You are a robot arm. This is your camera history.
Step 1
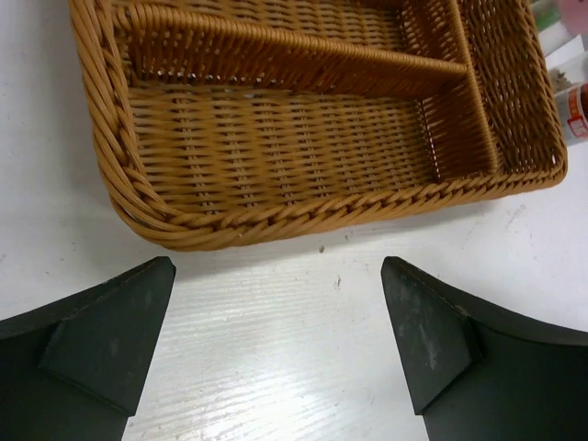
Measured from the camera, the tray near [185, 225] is 0.15 m away.
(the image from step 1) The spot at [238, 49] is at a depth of 0.19 m.
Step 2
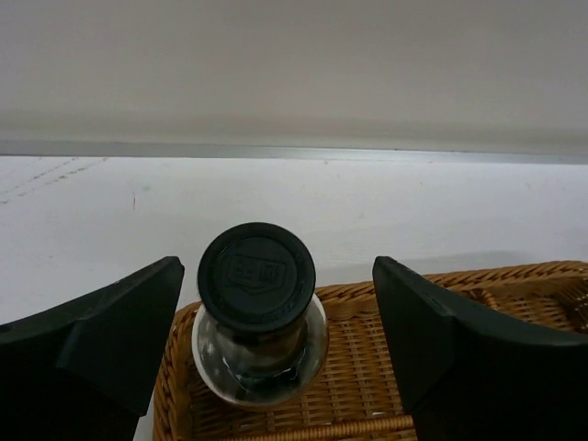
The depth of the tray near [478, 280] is 0.31 m.
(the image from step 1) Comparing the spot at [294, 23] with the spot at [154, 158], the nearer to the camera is the spot at [154, 158].
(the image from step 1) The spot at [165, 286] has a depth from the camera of 0.14 m.
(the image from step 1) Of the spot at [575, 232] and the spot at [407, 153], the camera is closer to the spot at [407, 153].
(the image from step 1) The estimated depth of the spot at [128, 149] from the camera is 0.14 m.
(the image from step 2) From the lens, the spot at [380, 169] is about 0.44 m away.
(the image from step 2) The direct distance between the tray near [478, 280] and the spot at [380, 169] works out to 0.18 m.
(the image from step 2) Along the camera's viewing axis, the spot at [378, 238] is 0.39 m out.
